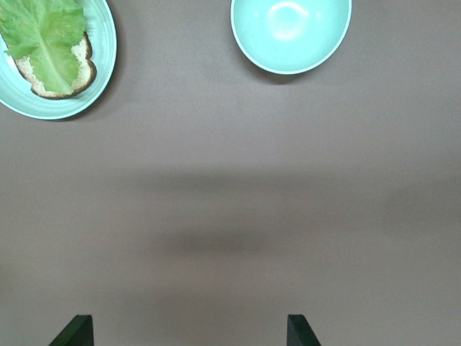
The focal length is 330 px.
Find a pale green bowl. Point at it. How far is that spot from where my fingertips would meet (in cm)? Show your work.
Where the fingertips would meet: pixel (191, 322), depth ≈ 16.4 cm
Pale green bowl: pixel (287, 30), depth ≈ 41.6 cm
Forward = object depth - fingertip depth = 41.6 - 16.4 = 25.2 cm
Right of the fingertips ≈ 10.7 cm
Down from the fingertips ≈ -27.5 cm
Distance = sqrt(forward^2 + right^2 + down^2) = sqrt(25.2^2 + 10.7^2 + (-27.5)^2) = 38.8 cm
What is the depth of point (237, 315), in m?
0.53
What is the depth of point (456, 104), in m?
0.43
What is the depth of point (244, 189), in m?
0.48
